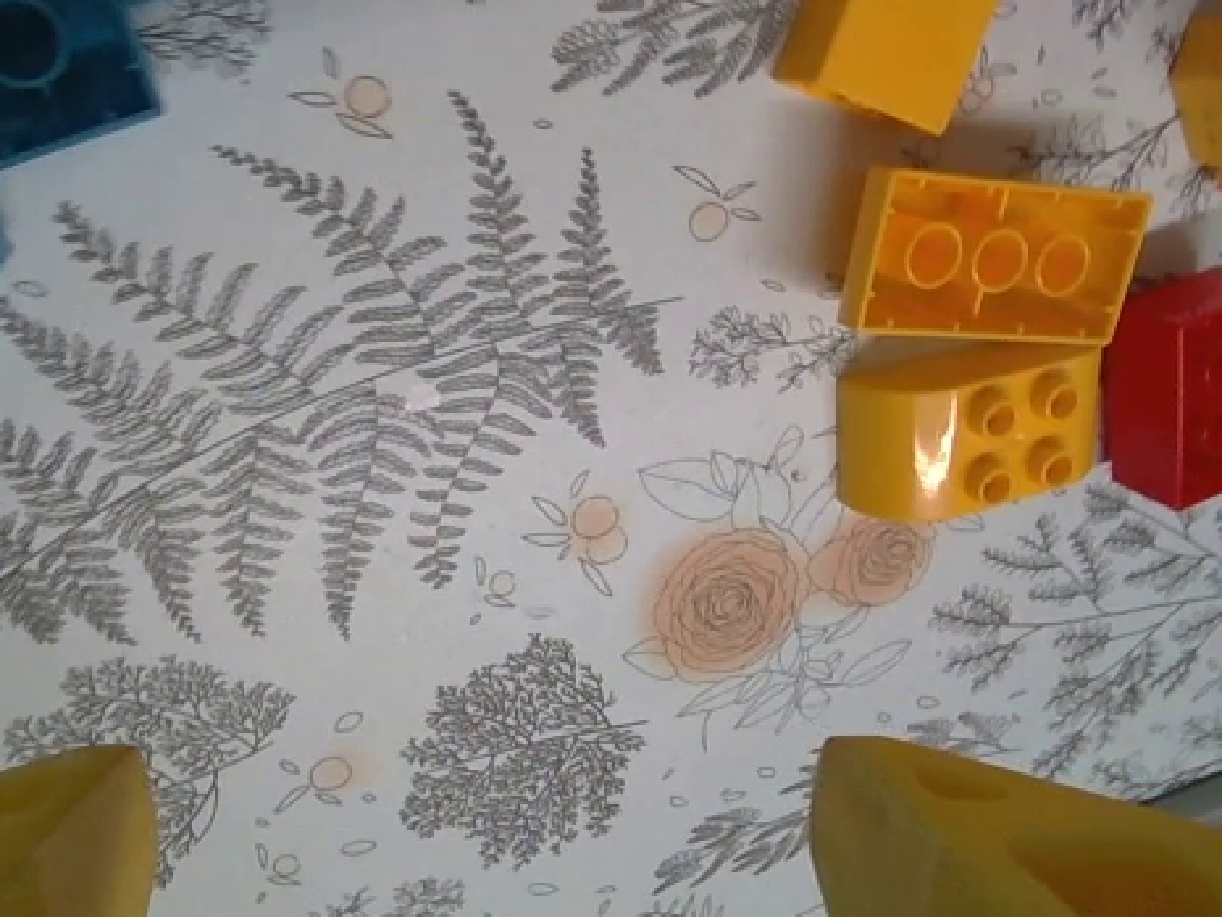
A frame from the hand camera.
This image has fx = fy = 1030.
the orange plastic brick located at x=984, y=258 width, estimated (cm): 3.1
